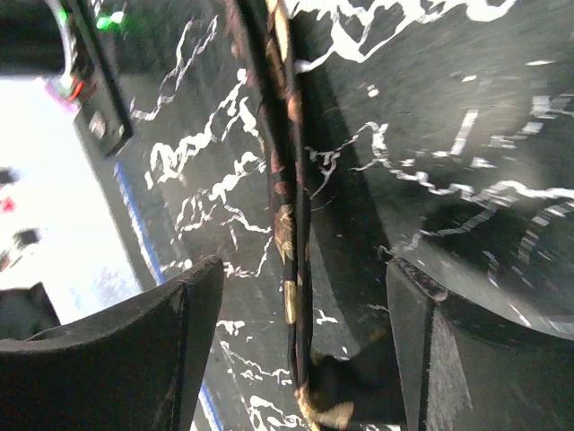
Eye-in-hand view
Can you tell me which is farther away, pixel x=222, y=98 or pixel x=485, y=197?
=> Pixel x=222, y=98.
If I'm looking through this camera, how far away is pixel x=533, y=83, in mm?
=> 115 mm.
Can you tell how much farther the camera is from pixel x=157, y=272 than from pixel x=382, y=343, in mm?
=> 194 mm.
Please tell me the depth of pixel x=317, y=194 as seen from the camera. (in mm)
=> 195 mm.
What's the camera depth reading for pixel x=421, y=138, in mm?
=> 147 mm.
How far is pixel x=317, y=194 to pixel x=485, y=197, in mm?
=> 83 mm.
